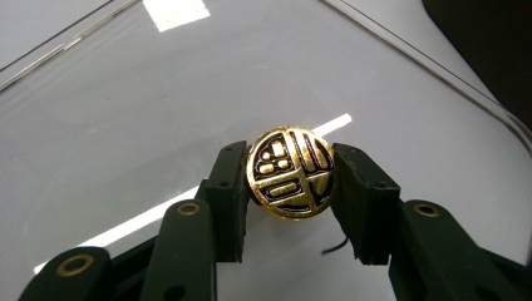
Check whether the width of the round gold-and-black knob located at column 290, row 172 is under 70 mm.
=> yes
